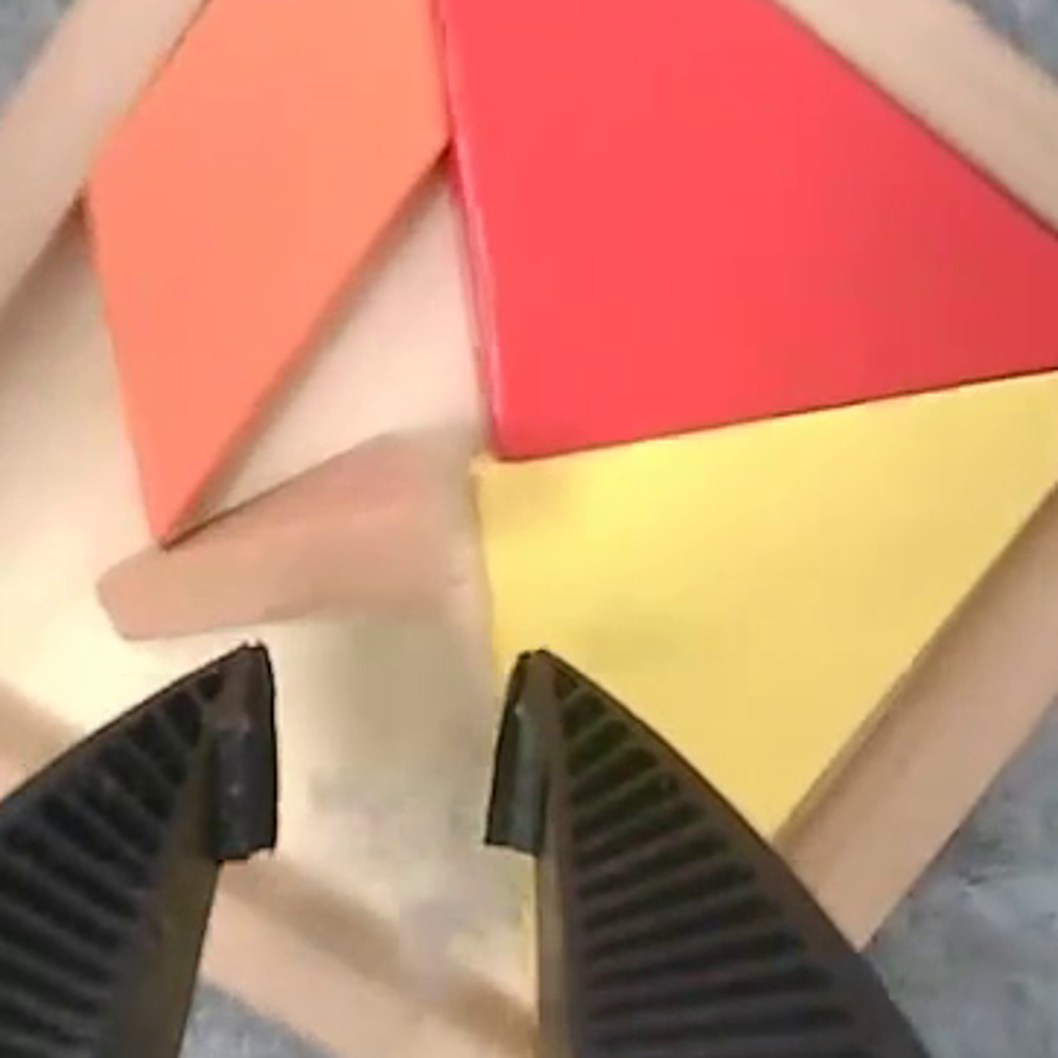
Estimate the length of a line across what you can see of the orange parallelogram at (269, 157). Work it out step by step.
Actual size ≈ 2.6 cm
Opposite edges: (155, 80), (382, 234)
Apparent size = √((382 - 155)² + (234 - 80)²) = 274 px
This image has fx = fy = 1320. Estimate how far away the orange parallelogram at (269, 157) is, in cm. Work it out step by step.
Distance from the camera = focal length · actual size / apparent size = 1320 · 2.6 / 274 = 12.5 cm
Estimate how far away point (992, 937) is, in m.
0.153
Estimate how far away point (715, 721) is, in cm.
13.9
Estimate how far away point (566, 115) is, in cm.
12.8
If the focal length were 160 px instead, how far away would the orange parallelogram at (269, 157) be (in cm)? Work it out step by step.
Distance from the camera = focal length · actual size / apparent size = 160 · 2.6 / 274 = 1.5 cm
